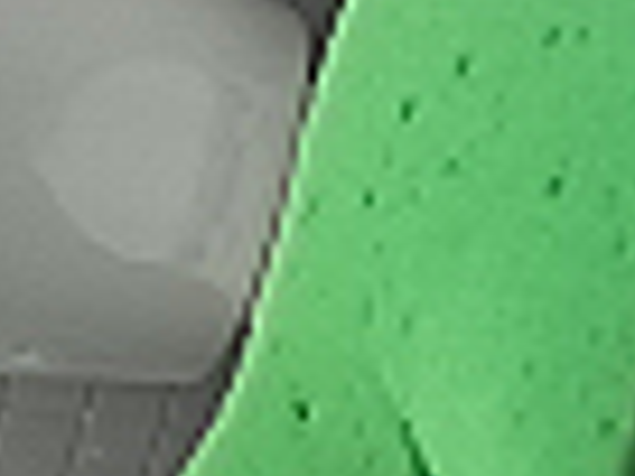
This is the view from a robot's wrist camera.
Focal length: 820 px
Input: is the camera less than 26 centimeters away from the spot at pixel (14, 303)
Output: no
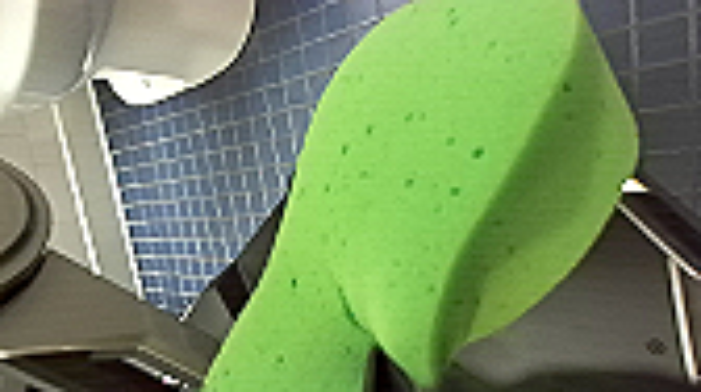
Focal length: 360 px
Input: is the camera less than 68 centimeters away from the spot at pixel (102, 85)
Output: no
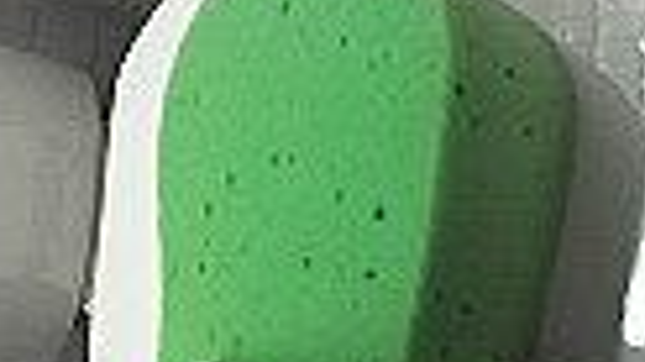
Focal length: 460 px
Input: is the camera less than 30 centimeters away from the spot at pixel (91, 44)
Output: no
